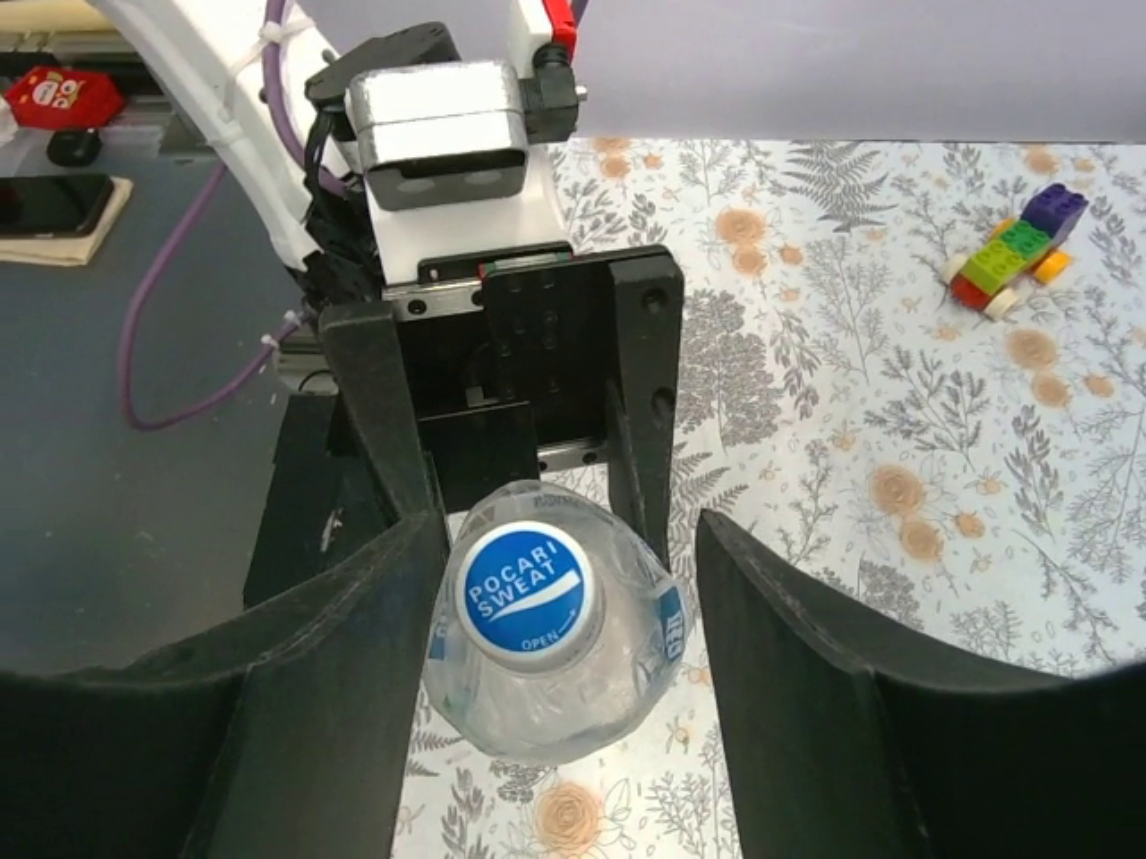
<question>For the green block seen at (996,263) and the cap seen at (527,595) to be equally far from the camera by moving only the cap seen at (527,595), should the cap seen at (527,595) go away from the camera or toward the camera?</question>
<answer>away from the camera</answer>
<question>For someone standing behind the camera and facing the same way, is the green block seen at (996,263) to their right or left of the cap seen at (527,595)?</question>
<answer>right</answer>
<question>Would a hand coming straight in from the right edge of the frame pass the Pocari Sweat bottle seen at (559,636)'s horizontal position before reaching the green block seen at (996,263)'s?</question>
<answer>no</answer>
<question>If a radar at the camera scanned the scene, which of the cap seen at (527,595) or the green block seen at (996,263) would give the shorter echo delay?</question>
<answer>the cap</answer>
